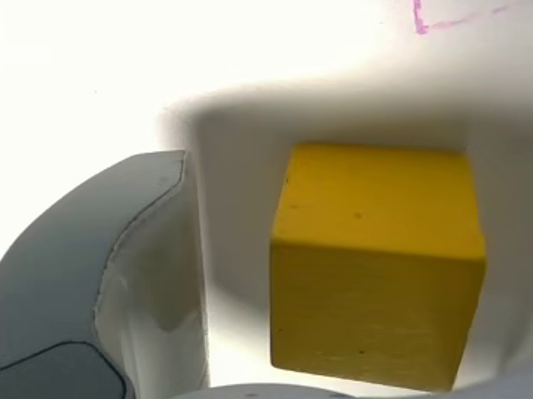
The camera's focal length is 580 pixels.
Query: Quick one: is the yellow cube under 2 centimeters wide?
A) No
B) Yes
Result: A)
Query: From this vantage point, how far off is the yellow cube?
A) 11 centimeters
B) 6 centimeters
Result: A)
